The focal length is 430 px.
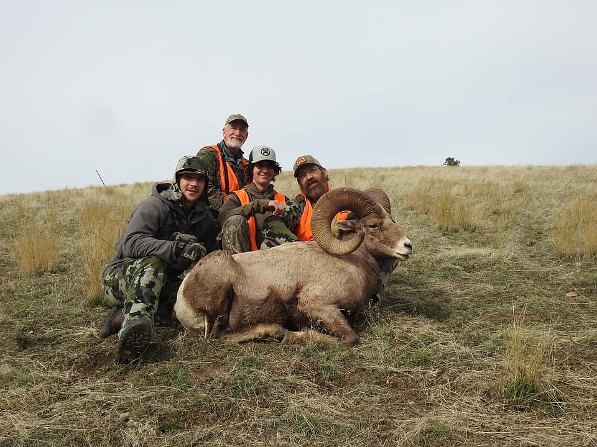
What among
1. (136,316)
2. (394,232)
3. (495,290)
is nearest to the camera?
(136,316)

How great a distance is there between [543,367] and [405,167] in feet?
92.0

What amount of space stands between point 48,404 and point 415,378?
296cm

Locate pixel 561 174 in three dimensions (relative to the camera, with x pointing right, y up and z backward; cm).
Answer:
(1004, 187, -1653)

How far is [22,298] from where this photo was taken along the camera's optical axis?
6102 mm

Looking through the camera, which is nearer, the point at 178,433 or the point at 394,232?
the point at 178,433

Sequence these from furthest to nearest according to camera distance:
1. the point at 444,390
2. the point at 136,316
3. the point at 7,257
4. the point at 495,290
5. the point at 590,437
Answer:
the point at 7,257 > the point at 495,290 > the point at 136,316 > the point at 444,390 > the point at 590,437

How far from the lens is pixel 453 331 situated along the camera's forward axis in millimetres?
4699

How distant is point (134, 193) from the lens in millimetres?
16344

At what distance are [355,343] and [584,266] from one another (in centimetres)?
514

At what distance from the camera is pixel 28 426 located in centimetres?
304

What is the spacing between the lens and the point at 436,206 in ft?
36.0

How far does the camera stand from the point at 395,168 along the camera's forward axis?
30.0 m

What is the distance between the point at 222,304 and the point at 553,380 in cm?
308

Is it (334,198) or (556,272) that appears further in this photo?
(556,272)

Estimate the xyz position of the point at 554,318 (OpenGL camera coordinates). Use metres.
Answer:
(3.00, -1.12, -5.07)

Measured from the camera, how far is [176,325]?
200 inches

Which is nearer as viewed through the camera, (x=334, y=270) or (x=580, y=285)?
(x=334, y=270)

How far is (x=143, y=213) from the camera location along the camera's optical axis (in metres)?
5.00

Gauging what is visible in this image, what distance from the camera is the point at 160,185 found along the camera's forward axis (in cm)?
548

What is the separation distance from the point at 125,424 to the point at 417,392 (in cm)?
222

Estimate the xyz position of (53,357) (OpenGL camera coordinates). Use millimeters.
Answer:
(-2437, -1331, -4297)

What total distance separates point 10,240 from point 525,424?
1021 centimetres
